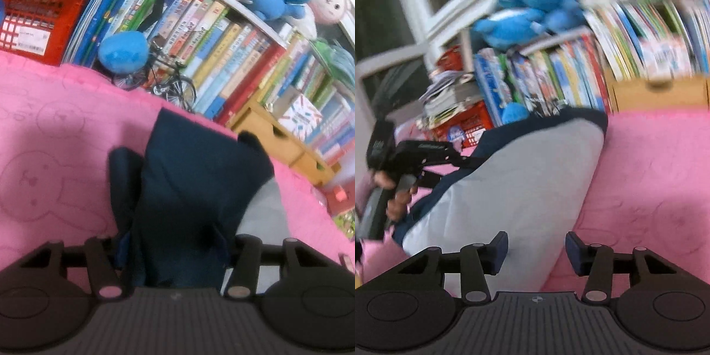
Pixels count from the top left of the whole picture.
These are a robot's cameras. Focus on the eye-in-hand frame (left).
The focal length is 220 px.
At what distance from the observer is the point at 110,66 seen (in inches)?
11.05

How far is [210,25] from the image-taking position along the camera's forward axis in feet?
1.05

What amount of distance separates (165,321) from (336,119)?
2.148ft

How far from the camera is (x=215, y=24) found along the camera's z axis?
322 millimetres

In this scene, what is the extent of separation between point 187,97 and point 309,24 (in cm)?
36.9

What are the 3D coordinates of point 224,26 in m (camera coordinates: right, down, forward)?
(0.088, -0.280, 0.331)

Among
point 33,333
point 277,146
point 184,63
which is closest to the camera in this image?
point 33,333

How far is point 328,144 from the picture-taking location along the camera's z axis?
577 millimetres

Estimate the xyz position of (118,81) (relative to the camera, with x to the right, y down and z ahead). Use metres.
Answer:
(-0.094, -0.154, 0.321)

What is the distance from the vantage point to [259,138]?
1.545 feet

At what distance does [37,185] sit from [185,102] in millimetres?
317

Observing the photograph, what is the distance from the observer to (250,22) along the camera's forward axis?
318 millimetres

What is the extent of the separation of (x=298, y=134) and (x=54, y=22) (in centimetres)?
57.1

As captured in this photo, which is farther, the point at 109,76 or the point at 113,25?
the point at 109,76

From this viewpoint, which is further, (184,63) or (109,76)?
(184,63)

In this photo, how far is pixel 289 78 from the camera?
0.44 meters

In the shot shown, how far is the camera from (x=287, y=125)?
471 millimetres
